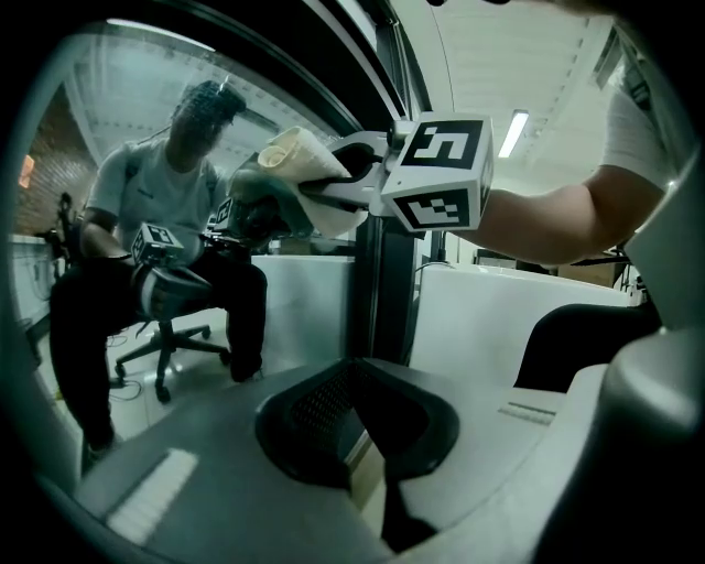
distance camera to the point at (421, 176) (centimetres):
9
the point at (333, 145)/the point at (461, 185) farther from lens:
point at (333, 145)
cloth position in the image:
(295, 156)
